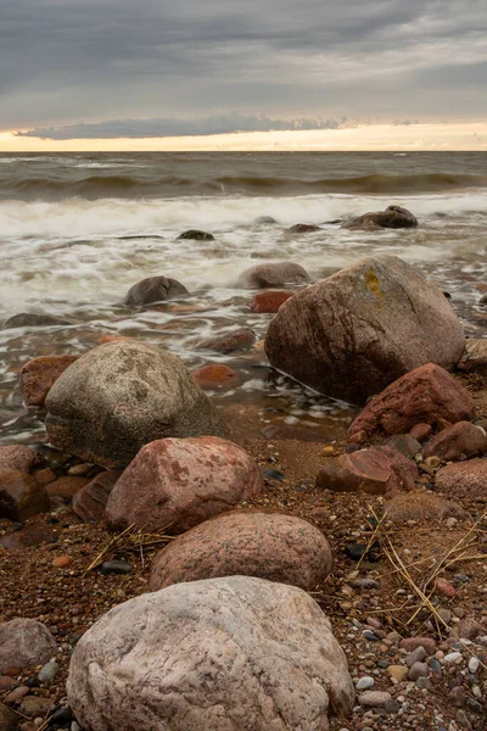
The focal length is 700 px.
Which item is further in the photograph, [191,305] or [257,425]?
[191,305]

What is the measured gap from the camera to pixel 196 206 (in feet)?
59.7

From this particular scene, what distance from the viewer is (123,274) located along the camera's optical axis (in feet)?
32.3

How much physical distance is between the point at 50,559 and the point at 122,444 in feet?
3.55

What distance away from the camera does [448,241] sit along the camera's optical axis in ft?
42.6

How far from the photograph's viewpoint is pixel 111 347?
4449 millimetres

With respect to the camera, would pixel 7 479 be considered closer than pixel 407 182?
Yes

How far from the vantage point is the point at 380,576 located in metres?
2.72

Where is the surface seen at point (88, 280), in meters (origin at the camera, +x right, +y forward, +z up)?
(-2.07, 9.32, 1.13)

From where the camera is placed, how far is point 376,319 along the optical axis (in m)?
5.01

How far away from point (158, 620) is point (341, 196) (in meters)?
21.8

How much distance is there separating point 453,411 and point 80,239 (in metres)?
10.1

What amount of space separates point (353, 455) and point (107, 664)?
6.95ft

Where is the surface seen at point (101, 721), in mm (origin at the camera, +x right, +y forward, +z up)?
(-381, 1884, -958)

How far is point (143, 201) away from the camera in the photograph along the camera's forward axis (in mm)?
18953

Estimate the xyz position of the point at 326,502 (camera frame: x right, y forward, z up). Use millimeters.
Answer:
(410, 3447, -674)

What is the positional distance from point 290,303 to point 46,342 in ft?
8.42

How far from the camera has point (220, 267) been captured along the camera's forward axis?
1025cm

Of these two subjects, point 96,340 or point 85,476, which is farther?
point 96,340

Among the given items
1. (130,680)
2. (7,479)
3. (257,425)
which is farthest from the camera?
(257,425)

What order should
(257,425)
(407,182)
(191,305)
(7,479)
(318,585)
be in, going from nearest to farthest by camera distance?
(318,585)
(7,479)
(257,425)
(191,305)
(407,182)

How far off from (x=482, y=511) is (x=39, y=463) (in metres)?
2.55

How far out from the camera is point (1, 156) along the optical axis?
193 feet
